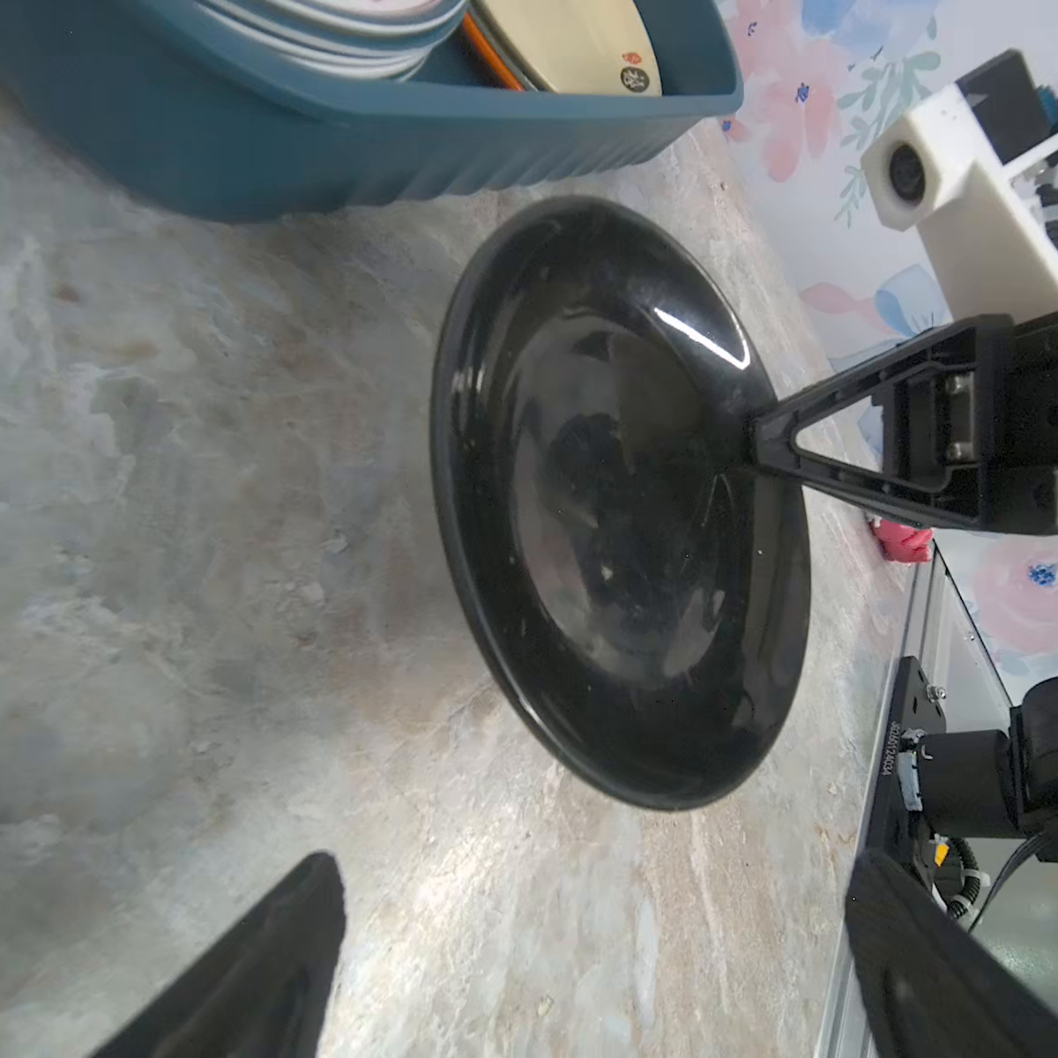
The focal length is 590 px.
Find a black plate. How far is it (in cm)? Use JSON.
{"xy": [624, 545], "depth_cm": 17.0}
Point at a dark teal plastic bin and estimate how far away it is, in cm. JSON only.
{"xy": [242, 137], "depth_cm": 13.3}
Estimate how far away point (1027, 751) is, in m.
0.354
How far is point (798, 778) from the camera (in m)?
0.326
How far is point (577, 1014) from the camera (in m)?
0.193
